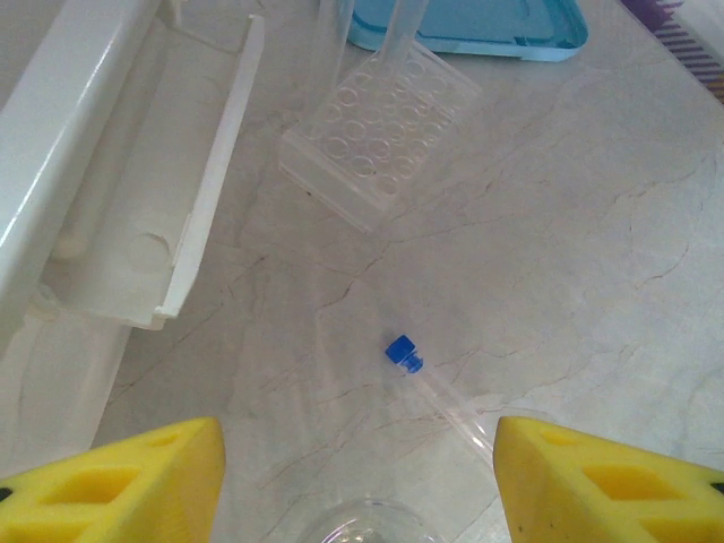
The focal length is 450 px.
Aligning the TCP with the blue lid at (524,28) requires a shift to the right.
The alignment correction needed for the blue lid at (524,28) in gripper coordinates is 15 cm right and 10 cm up.
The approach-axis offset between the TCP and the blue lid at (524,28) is 39 cm.
